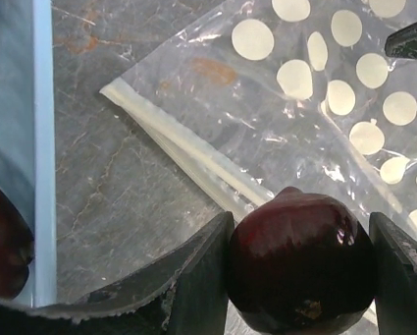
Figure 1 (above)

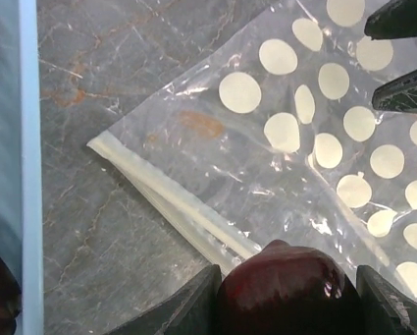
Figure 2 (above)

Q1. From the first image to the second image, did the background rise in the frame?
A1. No

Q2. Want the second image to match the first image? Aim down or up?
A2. Down

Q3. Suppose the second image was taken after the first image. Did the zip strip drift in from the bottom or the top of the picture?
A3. The top

